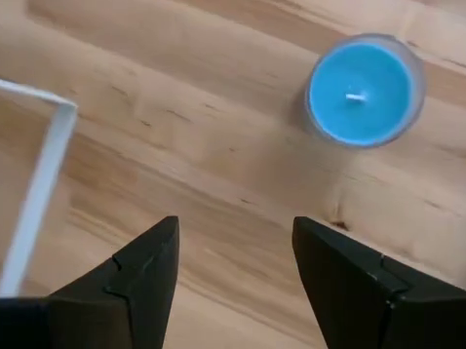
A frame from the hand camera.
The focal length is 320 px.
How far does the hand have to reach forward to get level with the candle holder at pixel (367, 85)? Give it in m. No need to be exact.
Approximately 0.06 m.
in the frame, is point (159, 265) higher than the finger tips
No.
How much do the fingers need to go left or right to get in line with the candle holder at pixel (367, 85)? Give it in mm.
For the candle holder at pixel (367, 85): 62 mm right.
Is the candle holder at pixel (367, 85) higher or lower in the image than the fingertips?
In the image, the candle holder at pixel (367, 85) appears higher than the fingertips.
